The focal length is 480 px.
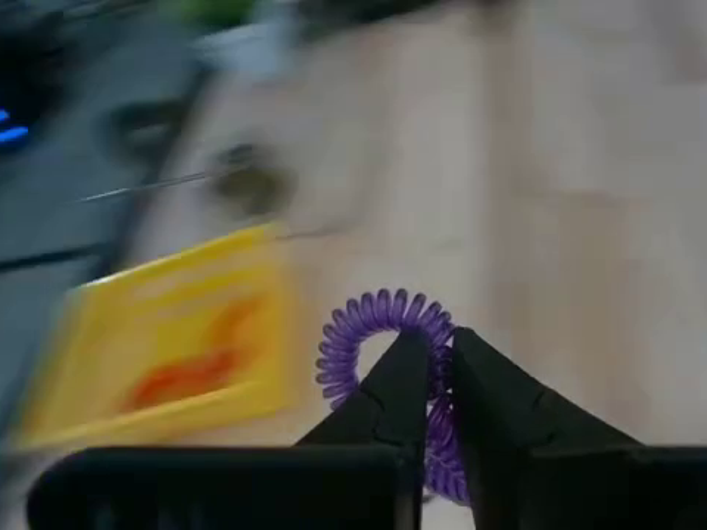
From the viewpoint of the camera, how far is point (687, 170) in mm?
263

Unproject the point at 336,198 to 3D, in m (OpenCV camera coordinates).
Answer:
(-0.012, -0.051, 0.368)

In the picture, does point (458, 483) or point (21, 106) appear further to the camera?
point (21, 106)

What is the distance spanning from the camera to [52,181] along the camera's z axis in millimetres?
2190

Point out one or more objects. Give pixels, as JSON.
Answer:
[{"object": "purple spring keychain", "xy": [382, 327]}]

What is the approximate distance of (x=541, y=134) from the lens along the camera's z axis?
32.3 cm

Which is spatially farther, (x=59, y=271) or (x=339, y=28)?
(x=59, y=271)

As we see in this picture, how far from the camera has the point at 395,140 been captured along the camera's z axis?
1.248ft

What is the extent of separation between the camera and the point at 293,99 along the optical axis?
474 mm

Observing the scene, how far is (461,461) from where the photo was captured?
0.090 m

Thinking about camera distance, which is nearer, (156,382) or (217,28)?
(156,382)

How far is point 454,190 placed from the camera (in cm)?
32.6

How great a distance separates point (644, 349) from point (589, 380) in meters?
0.031

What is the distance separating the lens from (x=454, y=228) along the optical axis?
1.008 ft

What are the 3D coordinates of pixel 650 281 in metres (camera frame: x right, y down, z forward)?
(0.156, 0.009, 0.236)

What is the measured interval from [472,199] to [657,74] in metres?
0.158

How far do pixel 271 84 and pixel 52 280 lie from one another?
5.126 feet
